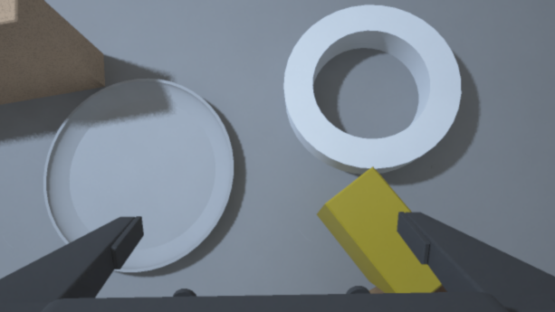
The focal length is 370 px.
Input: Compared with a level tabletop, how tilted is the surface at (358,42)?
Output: 90°
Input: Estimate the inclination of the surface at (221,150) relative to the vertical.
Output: 64°
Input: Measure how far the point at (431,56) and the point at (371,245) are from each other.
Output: 150 mm
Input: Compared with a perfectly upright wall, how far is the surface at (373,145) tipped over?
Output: 90°
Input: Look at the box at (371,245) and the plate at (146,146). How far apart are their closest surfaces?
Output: 60 mm
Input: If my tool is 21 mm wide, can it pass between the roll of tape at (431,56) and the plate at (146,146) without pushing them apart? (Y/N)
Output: Y
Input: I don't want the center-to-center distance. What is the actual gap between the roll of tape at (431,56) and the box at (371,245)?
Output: 13 mm
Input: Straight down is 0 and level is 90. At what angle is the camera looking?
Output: 13°
